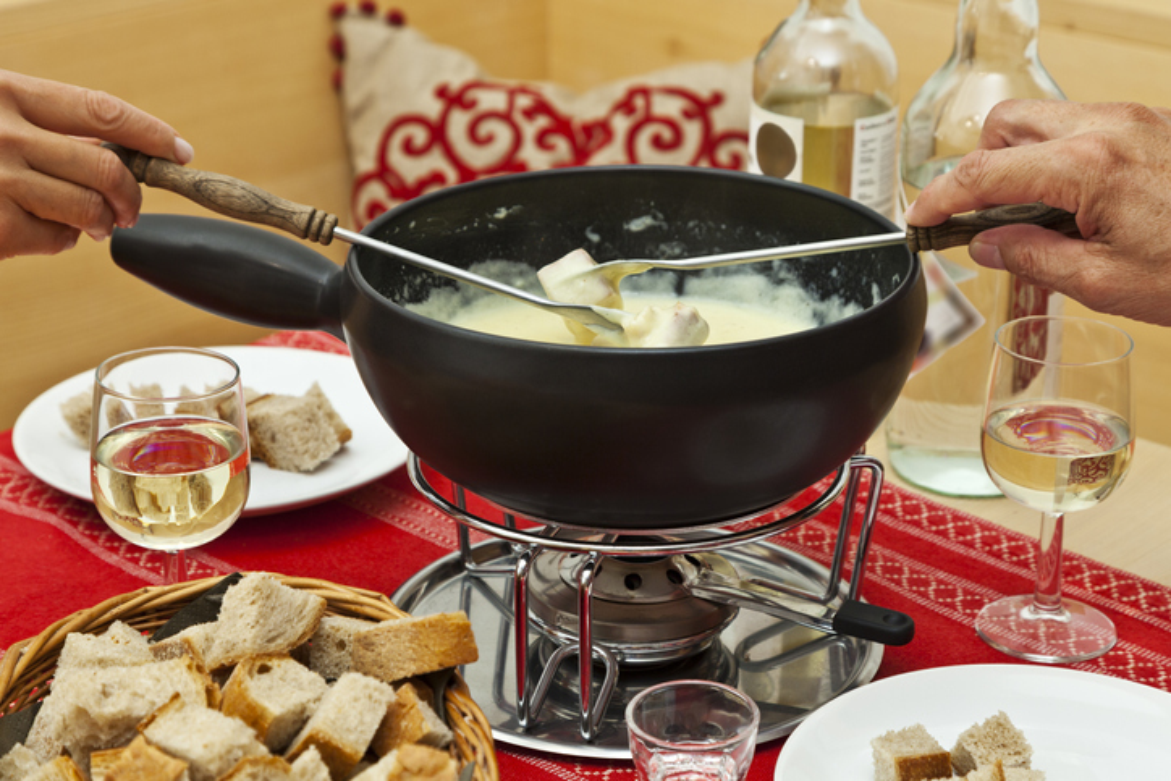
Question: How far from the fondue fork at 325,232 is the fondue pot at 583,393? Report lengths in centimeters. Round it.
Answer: Roughly 15 cm

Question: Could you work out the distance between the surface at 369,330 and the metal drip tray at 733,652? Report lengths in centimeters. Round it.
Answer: Roughly 23 cm

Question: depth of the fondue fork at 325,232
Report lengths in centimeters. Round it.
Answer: Roughly 79 cm

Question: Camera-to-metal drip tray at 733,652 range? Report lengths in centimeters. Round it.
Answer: Roughly 85 cm

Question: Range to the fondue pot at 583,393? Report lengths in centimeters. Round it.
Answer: Roughly 70 cm

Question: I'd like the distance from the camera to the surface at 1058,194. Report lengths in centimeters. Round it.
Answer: Roughly 80 cm

